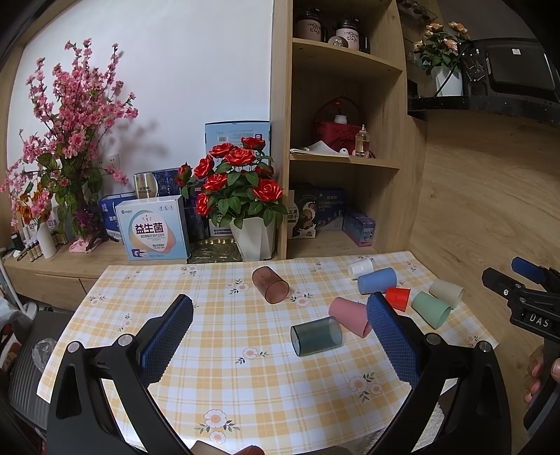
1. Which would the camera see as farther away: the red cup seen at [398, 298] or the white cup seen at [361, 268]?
Comparing how far the red cup seen at [398, 298] and the white cup seen at [361, 268] are from the camera, the farther is the white cup.
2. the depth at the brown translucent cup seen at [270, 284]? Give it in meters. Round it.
From where the picture was taken, the brown translucent cup seen at [270, 284] is about 0.52 meters away.
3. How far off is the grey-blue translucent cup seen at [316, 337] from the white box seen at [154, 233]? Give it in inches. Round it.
The estimated distance from the grey-blue translucent cup seen at [316, 337] to the white box seen at [154, 233] is 26 inches.
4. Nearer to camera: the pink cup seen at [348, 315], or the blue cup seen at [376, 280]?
Of the pink cup seen at [348, 315] and the blue cup seen at [376, 280], the shallower in depth is the pink cup.
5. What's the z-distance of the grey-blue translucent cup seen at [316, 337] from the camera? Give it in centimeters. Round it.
Relative to the camera, the grey-blue translucent cup seen at [316, 337] sits at a depth of 38 centimeters.
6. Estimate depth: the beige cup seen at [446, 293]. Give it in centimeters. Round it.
The z-distance from the camera to the beige cup seen at [446, 293] is 48 centimeters.
